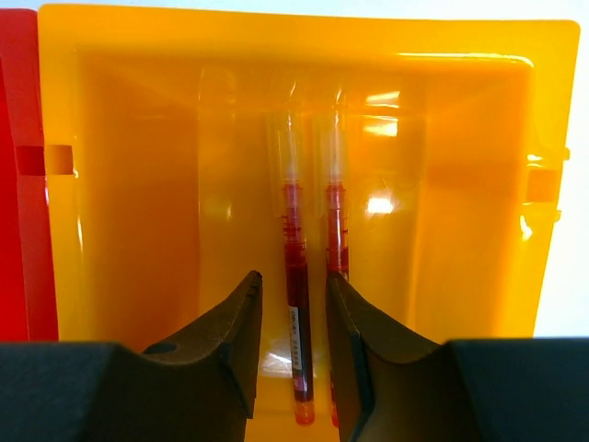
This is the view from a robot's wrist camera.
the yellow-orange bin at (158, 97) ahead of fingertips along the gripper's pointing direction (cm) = 2.2
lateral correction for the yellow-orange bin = left
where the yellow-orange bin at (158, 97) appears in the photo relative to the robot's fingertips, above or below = above
